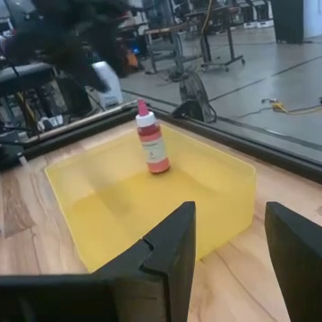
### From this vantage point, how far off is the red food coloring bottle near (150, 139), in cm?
44.4

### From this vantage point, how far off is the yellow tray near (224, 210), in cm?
27.6

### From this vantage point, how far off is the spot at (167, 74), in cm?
373.3

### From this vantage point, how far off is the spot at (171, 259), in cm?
6.5

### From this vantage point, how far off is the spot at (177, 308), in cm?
7.2

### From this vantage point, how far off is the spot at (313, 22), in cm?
362.4

